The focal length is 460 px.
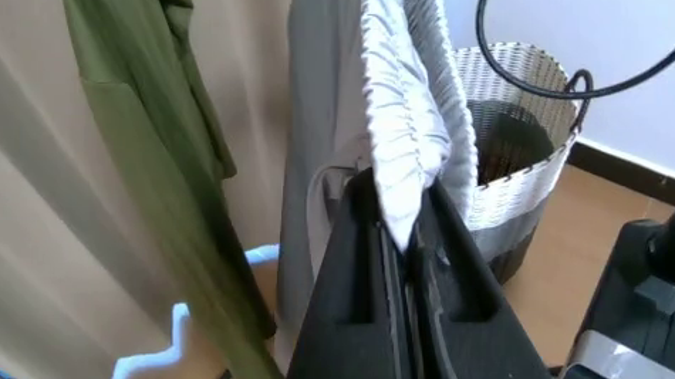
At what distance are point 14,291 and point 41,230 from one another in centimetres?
9.3

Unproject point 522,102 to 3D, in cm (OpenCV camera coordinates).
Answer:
(46.2, -21.7, 114.3)

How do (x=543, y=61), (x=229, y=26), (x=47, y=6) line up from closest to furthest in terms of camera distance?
(x=47, y=6) < (x=229, y=26) < (x=543, y=61)

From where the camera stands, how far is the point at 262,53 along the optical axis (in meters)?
0.873

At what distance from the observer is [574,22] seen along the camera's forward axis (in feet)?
4.058

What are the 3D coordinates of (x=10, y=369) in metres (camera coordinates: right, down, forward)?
(-0.500, 0.277, 0.713)

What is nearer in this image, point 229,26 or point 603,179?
point 229,26

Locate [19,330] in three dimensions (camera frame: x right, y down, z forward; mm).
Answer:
(-471, 209, 692)

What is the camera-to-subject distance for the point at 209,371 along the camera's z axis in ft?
3.318

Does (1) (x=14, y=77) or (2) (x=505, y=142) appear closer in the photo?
(1) (x=14, y=77)

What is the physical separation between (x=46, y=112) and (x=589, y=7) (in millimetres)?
1245

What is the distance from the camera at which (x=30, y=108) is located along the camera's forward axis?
1.952 ft

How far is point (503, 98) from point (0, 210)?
3.358ft

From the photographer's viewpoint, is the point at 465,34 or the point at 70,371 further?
the point at 465,34

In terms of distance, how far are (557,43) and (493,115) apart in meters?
0.355

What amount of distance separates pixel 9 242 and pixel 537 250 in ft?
3.687

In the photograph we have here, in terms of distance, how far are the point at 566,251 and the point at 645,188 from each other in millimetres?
388

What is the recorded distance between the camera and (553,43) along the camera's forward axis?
51.22 inches

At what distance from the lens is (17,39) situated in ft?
1.808

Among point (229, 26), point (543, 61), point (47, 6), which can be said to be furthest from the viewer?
point (543, 61)

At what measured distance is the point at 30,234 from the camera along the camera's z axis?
0.658m

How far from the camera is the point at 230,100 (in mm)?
864

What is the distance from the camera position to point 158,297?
0.935m
